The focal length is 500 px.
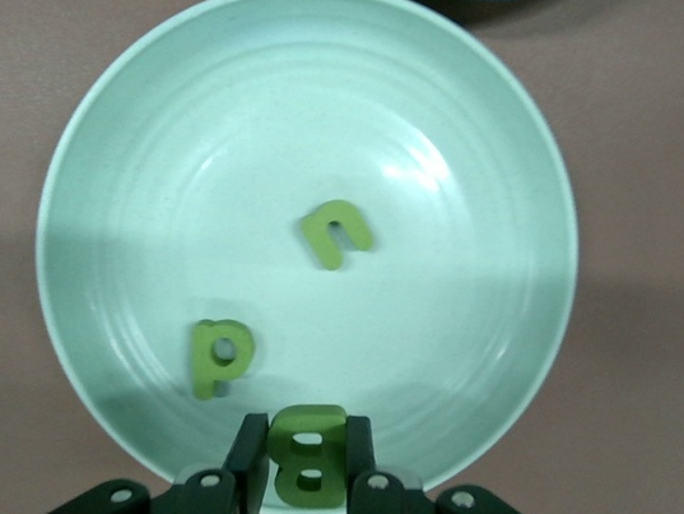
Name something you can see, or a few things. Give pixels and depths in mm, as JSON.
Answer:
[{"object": "green plate", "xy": [91, 190], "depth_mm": 180}]

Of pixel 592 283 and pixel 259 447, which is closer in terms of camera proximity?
pixel 259 447

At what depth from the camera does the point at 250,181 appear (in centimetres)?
19.7

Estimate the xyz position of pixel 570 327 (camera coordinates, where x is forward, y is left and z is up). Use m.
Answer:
(0.220, -0.102, -0.031)

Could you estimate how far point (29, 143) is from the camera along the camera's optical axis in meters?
0.19

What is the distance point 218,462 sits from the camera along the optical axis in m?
0.20

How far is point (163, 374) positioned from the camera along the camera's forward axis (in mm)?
198

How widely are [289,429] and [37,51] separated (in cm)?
17.0

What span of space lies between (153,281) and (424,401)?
12.3cm

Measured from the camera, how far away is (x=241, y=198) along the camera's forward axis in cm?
19.7

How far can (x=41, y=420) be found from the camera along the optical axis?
0.674 ft

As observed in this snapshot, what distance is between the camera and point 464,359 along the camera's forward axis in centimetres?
20.8

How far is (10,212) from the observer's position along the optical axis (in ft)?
0.64

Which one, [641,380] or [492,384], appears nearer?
[492,384]

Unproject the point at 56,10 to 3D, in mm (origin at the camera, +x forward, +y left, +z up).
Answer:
(188, 108, 93)

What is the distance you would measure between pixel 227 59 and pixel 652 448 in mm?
255

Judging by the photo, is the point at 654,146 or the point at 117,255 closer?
the point at 117,255

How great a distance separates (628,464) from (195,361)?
0.21 m
